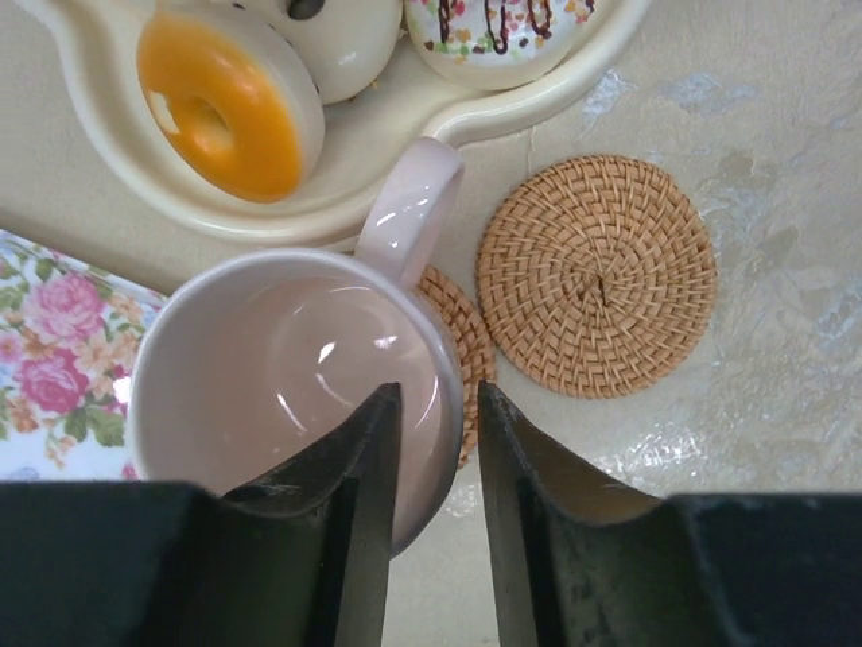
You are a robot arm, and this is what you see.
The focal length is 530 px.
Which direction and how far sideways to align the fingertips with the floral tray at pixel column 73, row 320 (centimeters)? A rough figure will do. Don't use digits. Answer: sixteen centimetres left
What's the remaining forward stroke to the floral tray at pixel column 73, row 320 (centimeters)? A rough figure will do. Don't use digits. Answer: seven centimetres
